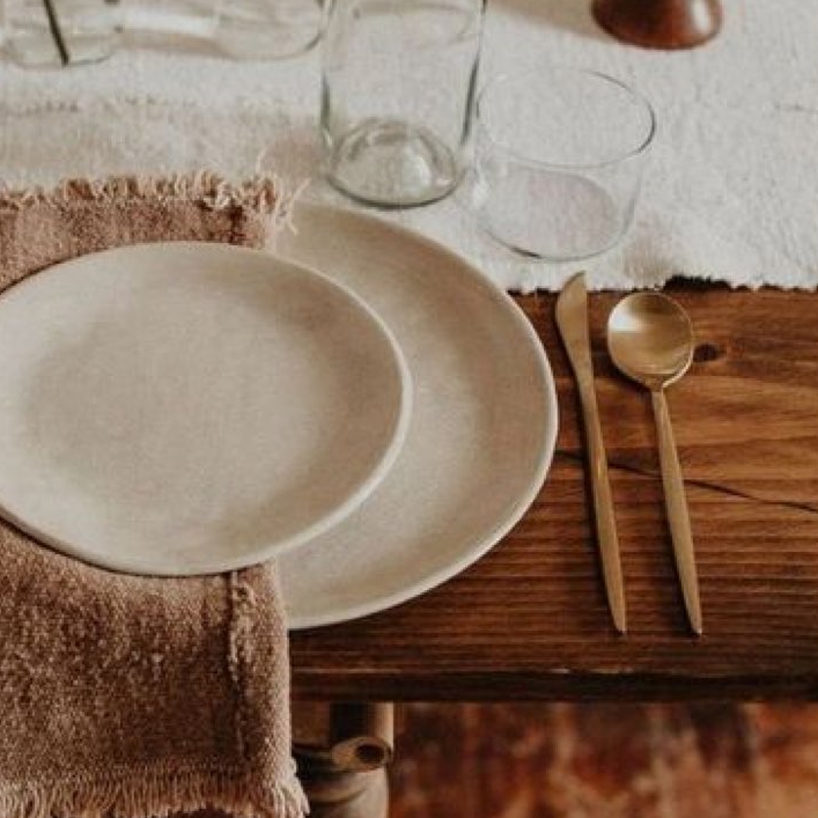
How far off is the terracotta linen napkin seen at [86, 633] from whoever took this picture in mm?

960

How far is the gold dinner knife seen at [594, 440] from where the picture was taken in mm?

1056

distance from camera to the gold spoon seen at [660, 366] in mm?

1092

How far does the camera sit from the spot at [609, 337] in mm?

1103

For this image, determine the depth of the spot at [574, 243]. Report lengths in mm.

1158

